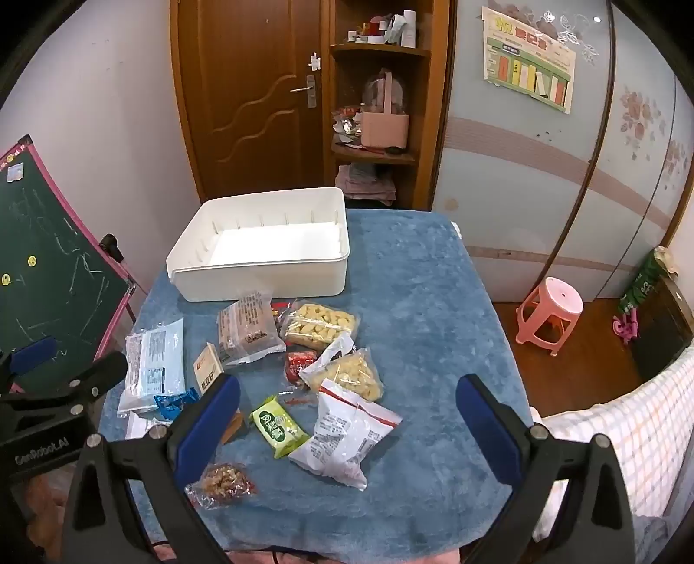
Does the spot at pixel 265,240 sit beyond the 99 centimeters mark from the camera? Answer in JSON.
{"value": false}
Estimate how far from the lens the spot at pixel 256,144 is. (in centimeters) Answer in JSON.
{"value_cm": 125.6}
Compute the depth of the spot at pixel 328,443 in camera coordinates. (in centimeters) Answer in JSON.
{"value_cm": 23.5}
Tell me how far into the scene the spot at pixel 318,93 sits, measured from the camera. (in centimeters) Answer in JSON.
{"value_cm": 105.4}
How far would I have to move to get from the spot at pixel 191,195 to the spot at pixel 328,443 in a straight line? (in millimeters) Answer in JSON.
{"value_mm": 1657}
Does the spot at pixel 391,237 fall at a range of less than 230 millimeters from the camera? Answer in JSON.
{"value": false}
